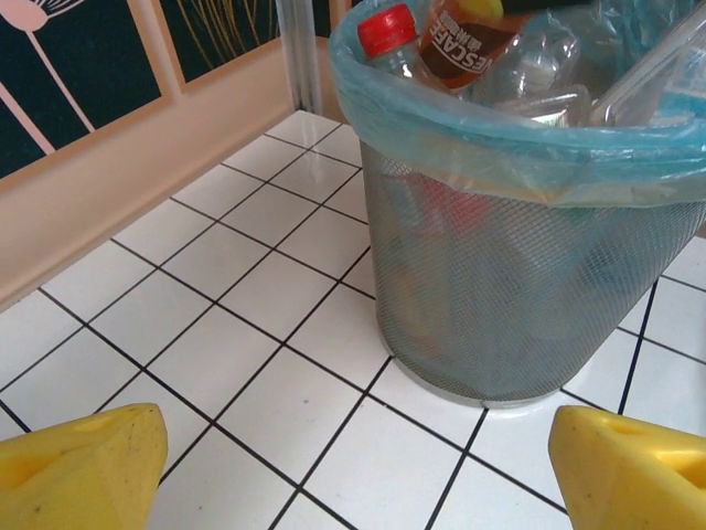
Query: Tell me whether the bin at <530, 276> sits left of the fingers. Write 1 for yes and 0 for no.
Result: 0
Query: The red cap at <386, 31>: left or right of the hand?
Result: Confirmed: right.
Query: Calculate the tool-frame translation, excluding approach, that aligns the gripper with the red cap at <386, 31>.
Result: Shift 1.6 cm right and 8.2 cm up.
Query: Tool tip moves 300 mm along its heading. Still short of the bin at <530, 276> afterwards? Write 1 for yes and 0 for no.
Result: 0
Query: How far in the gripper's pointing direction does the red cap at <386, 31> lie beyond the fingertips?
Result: Roughly 19.0 cm ahead of the tips.
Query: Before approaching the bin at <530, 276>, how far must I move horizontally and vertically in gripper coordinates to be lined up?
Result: Shift 9.6 cm right and 3.9 cm down.
